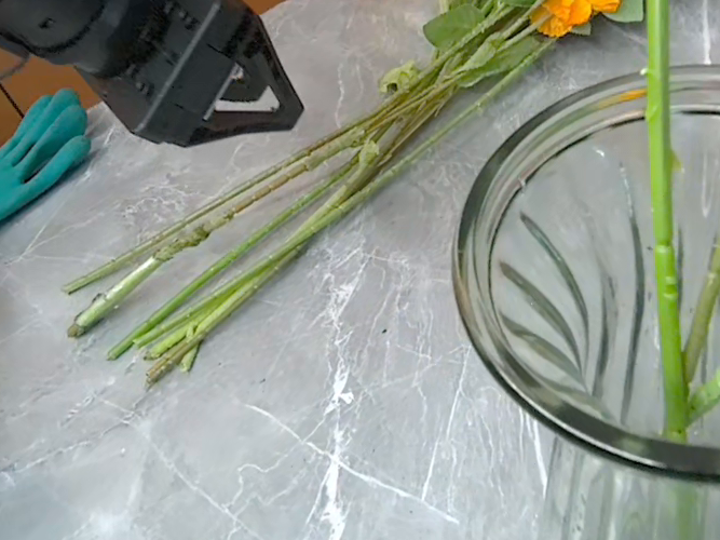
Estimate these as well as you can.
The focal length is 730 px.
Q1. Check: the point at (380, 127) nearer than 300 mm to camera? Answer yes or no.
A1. no

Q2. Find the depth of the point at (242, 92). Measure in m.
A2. 0.380 m

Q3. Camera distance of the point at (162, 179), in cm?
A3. 57.2 cm

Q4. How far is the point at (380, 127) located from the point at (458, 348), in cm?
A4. 17.8 cm

